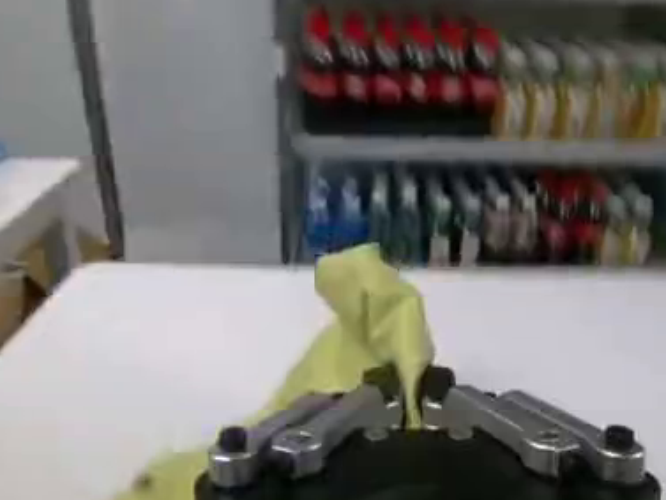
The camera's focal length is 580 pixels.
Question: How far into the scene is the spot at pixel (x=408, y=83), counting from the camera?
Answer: 123.4 cm

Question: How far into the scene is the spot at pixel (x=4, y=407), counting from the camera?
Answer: 47.3 cm

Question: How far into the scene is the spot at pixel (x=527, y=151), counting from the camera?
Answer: 126.2 cm

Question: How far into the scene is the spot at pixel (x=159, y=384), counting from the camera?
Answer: 49.5 cm

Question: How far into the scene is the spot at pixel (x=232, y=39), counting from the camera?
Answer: 176.5 cm

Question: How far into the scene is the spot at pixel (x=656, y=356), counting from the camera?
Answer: 52.4 cm

